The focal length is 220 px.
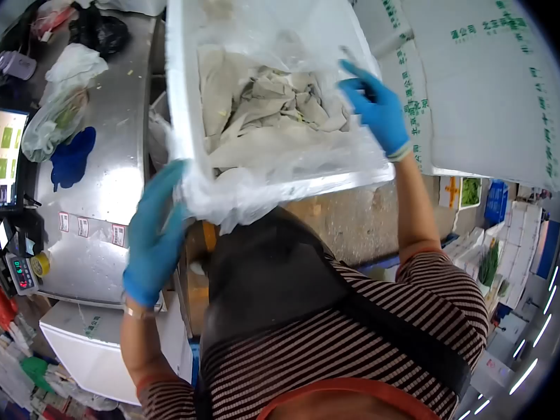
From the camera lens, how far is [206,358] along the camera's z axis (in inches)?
8.44

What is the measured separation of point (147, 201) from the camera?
0.21 m

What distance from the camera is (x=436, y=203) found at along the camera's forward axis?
1858 mm

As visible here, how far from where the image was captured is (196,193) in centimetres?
34.1

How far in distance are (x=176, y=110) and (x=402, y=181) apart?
396mm

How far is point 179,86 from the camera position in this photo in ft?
0.97

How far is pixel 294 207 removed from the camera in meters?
1.49

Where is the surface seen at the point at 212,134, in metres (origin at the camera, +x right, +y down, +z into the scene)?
(-0.189, -0.217, 0.568)

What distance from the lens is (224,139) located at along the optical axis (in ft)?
1.74

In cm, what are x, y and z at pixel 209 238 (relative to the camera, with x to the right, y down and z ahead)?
(-46.7, 19.4, 137.2)

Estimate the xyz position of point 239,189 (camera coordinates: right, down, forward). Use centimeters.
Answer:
(-6.4, -3.3, 34.2)

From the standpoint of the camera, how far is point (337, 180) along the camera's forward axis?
0.40 m

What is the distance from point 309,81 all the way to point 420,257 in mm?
575

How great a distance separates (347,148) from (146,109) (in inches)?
22.63

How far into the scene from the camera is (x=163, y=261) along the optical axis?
21.0 cm
